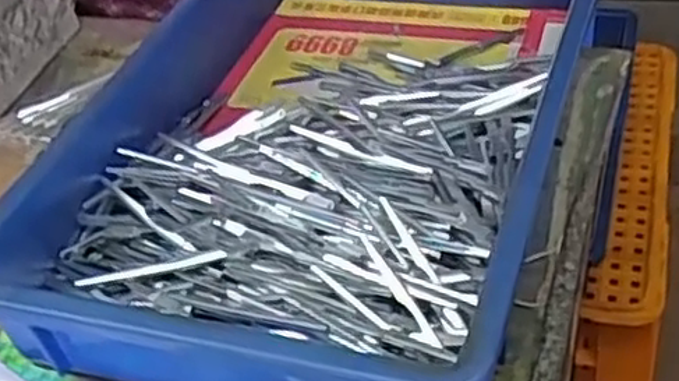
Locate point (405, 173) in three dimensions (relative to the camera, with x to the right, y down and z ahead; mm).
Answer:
(39, -10, 541)

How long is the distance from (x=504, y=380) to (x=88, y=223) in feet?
0.856

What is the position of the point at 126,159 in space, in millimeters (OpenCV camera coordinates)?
(-132, -19, 569)

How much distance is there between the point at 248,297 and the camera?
0.472 meters

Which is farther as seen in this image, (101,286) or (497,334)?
(101,286)

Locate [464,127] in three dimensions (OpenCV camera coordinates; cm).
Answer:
(8.1, -4.0, 57.9)

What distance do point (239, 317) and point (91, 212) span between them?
0.141 m

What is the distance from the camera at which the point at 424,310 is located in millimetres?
462

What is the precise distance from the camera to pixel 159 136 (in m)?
0.598

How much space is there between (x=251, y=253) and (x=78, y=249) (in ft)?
0.368

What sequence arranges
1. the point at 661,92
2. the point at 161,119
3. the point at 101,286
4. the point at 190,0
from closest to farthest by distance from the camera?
the point at 101,286, the point at 161,119, the point at 190,0, the point at 661,92

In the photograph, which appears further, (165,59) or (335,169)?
(165,59)

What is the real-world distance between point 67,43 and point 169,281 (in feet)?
1.137

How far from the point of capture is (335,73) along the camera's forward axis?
667 millimetres

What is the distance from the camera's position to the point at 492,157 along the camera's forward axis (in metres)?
0.561

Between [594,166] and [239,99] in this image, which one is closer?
[594,166]

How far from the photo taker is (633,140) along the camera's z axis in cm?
99.3

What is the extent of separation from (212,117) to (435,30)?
187mm

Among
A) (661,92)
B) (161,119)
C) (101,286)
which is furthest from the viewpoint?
(661,92)

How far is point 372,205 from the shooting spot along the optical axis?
0.520m

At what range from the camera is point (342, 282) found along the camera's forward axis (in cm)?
47.0

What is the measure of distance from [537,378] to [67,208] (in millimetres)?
291

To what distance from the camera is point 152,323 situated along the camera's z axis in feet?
1.392
